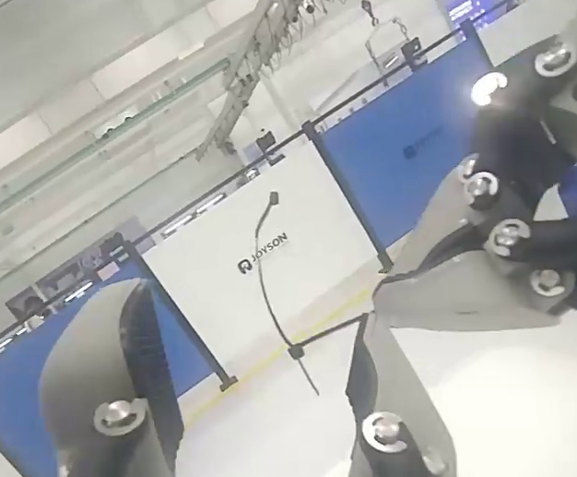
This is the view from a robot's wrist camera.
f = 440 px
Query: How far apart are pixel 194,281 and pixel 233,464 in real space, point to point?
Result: approx. 133 centimetres
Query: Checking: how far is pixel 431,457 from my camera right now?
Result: approx. 8 centimetres
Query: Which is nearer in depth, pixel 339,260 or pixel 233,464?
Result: pixel 233,464
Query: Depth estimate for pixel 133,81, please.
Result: approx. 488 centimetres
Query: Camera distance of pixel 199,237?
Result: approx. 300 centimetres
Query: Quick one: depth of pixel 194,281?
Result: approx. 299 centimetres
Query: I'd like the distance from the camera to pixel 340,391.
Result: approx. 210 centimetres
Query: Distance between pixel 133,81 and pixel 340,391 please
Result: approx. 411 centimetres
